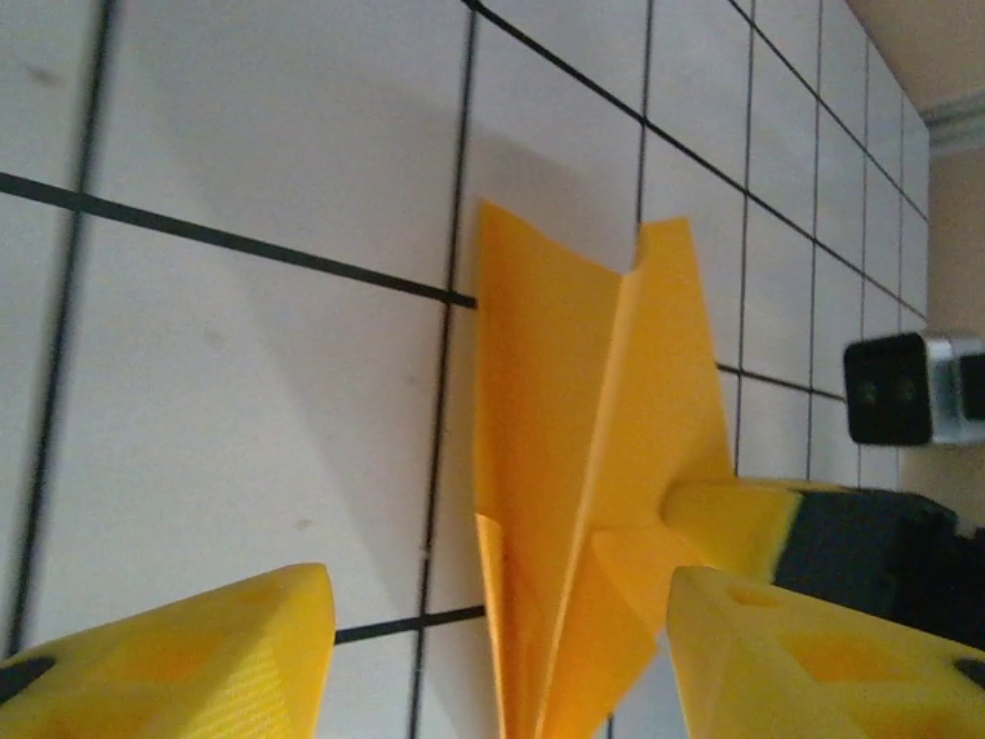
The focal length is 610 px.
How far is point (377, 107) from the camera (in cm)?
17.7
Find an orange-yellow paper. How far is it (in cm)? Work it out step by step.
Position in the image: (617, 439)
Opposite edges: (476, 471), (731, 471)
Span in pixels = 731 - 476 = 255 px
True span ≈ 8.7 cm
Depth = focal length * true span / span in pixels = 610 * 8.7 / 255 = 20.8 cm
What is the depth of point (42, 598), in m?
0.122
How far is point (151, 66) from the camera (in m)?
0.137
